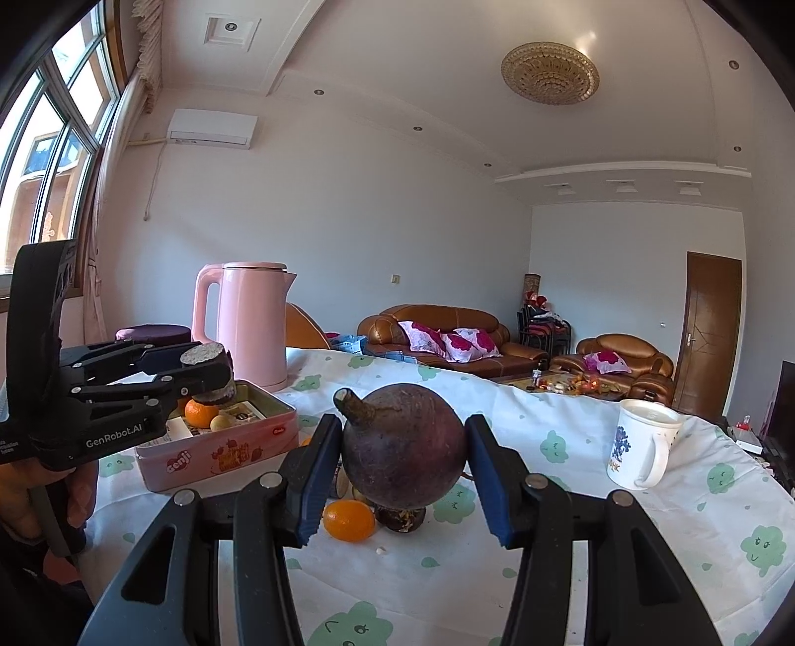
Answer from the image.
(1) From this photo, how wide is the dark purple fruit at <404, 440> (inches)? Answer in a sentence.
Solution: I'd estimate 1.7 inches.
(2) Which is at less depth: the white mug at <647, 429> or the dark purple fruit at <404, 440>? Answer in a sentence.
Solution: The dark purple fruit is nearer.
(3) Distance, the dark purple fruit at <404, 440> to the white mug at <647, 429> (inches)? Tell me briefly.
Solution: About 12.9 inches.
